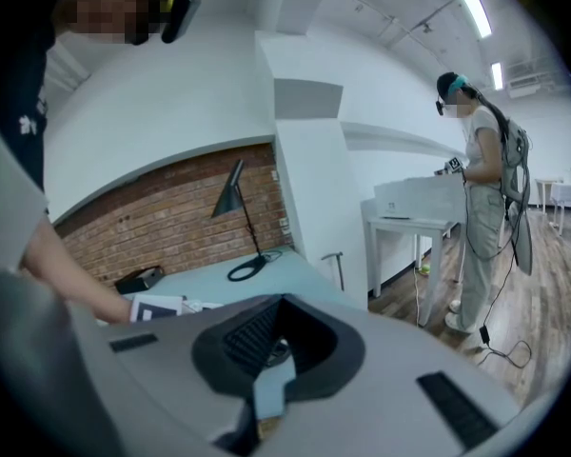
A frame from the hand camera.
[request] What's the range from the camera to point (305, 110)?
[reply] 25 in.
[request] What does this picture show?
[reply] It shows a pale tabletop with a dark lamp by a brick wall, an arm reaching in on the left, and a person with a backpack standing at a white table on the right.
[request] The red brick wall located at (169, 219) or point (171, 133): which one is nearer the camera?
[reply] Point (171, 133).
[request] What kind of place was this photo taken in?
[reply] It was taken indoors, in a bright room with white walls and a wood-look floor.
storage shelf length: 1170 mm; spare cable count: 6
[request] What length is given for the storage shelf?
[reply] The storage shelf's length is given as 1170 mm.
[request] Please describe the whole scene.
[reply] A wide, curved view shows a bright room with white walls, a section of brick wall and a wood-look floor. A dark desk lamp stands on a pale tabletop, and someone's arm reaches in from the left. On the right, a person wearing a cap and a backpack stands by a white table, with a cable trailing on the floor.
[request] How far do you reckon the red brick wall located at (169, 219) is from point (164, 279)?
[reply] 14 in.
